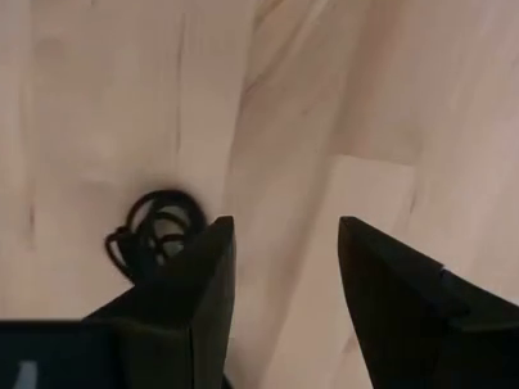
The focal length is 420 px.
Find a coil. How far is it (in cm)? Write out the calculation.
Location: (153, 231)
Edges: (114, 265), (191, 196)
Span in pixels = sqrt((191 - 114)**2 + (265 - 196)**2) = 103 px
Physical span ~ 5.3 cm
Depth = focal length * physical span / span in pixels = 420 * 5.3 / 103 = 21.6 cm
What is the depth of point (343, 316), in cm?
24.2
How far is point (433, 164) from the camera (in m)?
0.203
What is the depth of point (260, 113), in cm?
18.8
